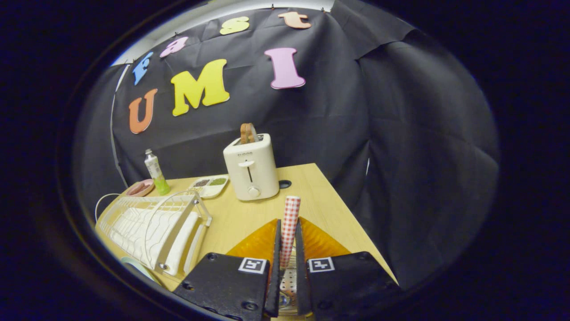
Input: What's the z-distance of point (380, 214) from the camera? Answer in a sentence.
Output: The depth is 595 mm.
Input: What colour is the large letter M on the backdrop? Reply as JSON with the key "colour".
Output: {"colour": "yellow"}
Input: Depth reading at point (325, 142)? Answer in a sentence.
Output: Point (325, 142) sits about 687 mm away.
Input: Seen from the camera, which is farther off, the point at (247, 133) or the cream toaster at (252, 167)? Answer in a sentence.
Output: My answer is the point at (247, 133).
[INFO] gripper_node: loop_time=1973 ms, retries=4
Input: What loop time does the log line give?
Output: 1973 ms
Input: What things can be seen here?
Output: There is a toaster, a bottle, a rack, a table, a gripper and some large letters on a dark cloth.
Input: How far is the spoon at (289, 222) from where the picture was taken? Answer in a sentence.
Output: It's about 118 mm away.
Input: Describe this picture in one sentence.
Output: A gripper reaches over a tabletop in front of a dark cloth backdrop, seen through a fisheye lens.
